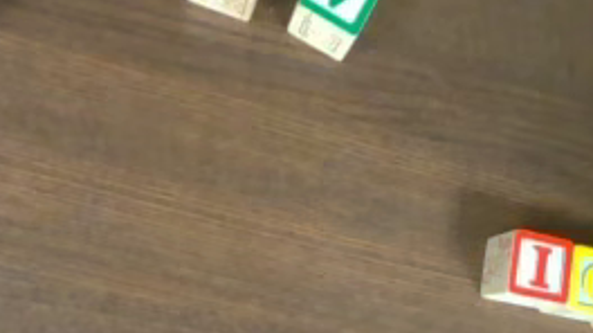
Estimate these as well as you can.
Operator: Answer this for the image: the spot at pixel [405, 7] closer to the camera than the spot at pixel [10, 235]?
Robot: no
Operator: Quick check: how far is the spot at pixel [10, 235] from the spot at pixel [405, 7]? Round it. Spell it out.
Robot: eight inches
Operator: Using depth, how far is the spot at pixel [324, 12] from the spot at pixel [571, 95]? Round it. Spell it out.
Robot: six inches
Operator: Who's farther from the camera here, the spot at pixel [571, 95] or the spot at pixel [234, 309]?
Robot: the spot at pixel [571, 95]
